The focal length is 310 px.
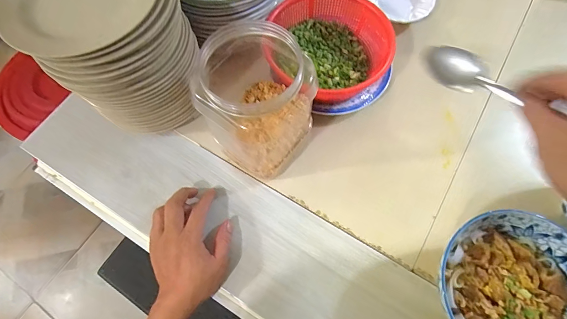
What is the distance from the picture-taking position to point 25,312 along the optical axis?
1242 millimetres

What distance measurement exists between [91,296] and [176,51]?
1310 millimetres

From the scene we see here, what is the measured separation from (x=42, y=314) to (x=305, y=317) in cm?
138.4

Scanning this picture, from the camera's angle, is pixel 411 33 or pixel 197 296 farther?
pixel 411 33

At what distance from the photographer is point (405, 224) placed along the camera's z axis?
43.1cm

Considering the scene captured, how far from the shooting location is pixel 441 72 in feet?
1.025

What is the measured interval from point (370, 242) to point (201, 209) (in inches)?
9.15

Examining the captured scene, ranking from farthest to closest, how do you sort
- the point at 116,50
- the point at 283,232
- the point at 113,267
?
the point at 113,267, the point at 283,232, the point at 116,50

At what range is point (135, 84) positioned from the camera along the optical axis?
1.229 ft

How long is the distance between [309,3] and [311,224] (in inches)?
13.68

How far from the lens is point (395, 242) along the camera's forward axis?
42.0cm

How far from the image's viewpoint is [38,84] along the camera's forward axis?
3.294 feet

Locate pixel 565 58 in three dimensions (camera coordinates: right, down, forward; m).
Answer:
(0.482, -0.172, 0.531)

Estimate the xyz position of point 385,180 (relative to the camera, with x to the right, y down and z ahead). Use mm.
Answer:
(150, 31, 458)

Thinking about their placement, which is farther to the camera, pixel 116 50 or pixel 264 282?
pixel 264 282

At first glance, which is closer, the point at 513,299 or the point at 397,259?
the point at 513,299

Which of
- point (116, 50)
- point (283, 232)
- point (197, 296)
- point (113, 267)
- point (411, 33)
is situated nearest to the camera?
point (116, 50)

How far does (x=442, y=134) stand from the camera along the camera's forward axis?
0.467 meters

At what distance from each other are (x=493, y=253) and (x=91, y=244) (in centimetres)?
148.1

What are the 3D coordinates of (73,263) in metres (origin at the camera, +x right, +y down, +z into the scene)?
(-0.886, 0.440, 1.309)

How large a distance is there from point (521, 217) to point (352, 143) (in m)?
0.224

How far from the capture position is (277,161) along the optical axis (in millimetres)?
428

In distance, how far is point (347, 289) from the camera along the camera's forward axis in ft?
1.291
